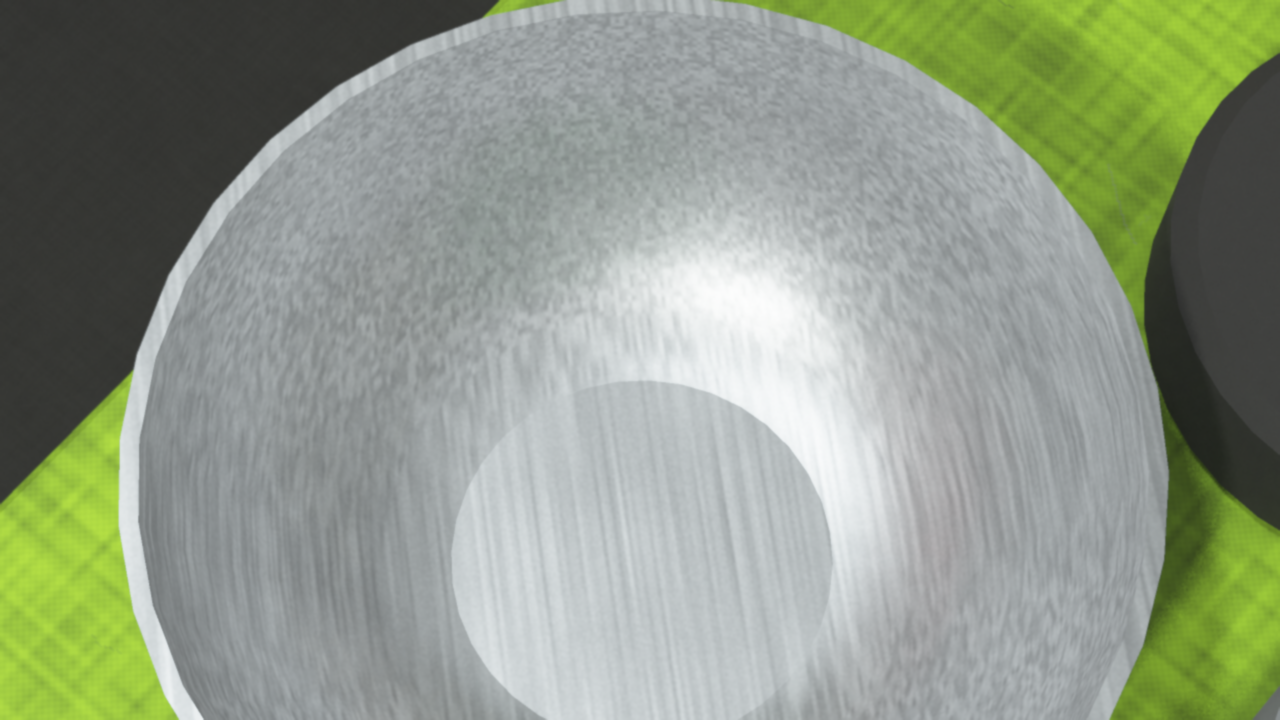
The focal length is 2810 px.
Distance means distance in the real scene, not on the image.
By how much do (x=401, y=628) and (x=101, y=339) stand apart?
0.868 metres

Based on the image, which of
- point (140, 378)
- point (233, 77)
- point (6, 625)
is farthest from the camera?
point (233, 77)

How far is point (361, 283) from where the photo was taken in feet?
1.593

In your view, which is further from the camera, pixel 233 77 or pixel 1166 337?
pixel 233 77

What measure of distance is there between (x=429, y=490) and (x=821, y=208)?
0.085 metres

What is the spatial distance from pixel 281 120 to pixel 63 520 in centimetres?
88.5

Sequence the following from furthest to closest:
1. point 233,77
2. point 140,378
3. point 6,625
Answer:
point 233,77
point 6,625
point 140,378

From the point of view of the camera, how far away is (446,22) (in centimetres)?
138.5

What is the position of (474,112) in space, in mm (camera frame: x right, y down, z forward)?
(-28, -42, 480)

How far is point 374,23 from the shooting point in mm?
1385

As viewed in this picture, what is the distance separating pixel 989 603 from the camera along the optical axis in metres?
0.471

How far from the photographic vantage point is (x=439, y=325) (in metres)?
0.495

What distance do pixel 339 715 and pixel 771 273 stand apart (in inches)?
4.32

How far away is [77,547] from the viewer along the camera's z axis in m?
0.493

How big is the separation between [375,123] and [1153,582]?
0.149m

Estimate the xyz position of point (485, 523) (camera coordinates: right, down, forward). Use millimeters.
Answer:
(-27, 29, 491)

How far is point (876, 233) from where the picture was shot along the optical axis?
488mm

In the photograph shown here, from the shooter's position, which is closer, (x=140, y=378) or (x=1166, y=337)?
(x=140, y=378)

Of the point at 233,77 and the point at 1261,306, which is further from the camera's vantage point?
the point at 233,77

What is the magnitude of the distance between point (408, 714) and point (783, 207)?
0.360ft

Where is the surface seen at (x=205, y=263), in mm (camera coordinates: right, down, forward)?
(-70, -16, 455)

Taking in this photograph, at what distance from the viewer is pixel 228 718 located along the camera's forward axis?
0.437 metres

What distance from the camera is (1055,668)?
1.473 feet
